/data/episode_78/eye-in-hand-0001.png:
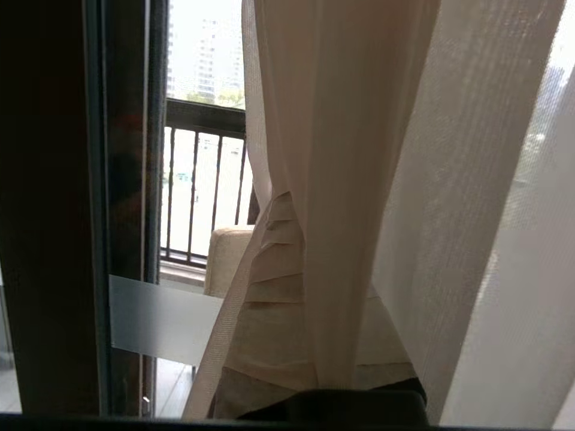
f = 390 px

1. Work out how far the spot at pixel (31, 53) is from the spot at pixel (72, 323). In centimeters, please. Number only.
21.9
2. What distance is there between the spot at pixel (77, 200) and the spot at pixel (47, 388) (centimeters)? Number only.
19.6
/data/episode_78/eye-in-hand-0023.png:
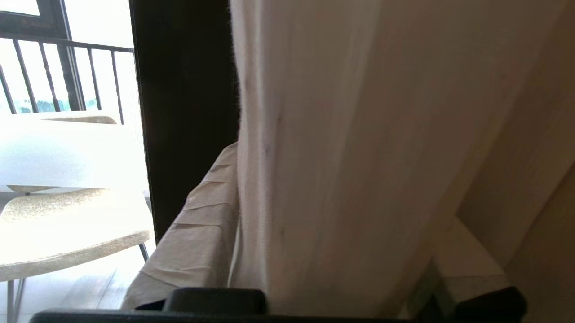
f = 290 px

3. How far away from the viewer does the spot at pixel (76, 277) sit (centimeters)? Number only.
154.2
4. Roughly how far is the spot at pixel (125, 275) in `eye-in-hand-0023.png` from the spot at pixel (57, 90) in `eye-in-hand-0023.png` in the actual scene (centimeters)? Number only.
122.4
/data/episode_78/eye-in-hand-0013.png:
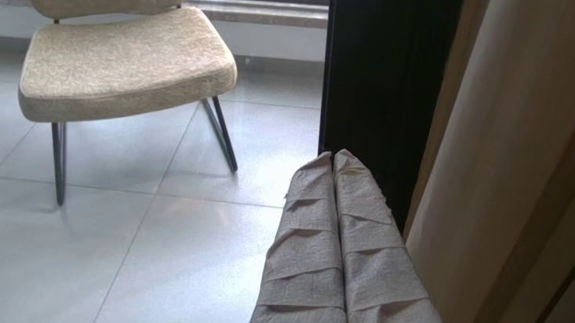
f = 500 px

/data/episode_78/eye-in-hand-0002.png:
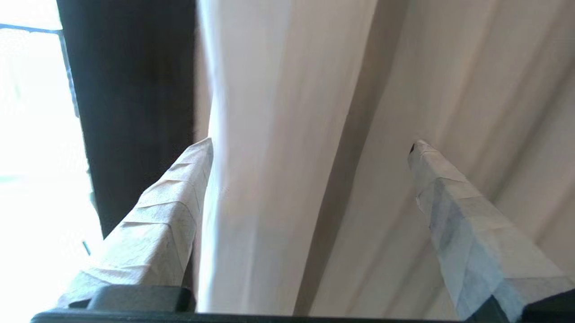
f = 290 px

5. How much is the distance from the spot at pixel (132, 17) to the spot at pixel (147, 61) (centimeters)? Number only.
4.5
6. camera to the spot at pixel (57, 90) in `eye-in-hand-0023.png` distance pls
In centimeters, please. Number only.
179.3
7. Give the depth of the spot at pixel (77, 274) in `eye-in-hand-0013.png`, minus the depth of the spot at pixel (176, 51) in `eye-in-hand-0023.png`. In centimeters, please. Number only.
117.8
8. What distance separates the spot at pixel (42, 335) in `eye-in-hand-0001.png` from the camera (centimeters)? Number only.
33.1
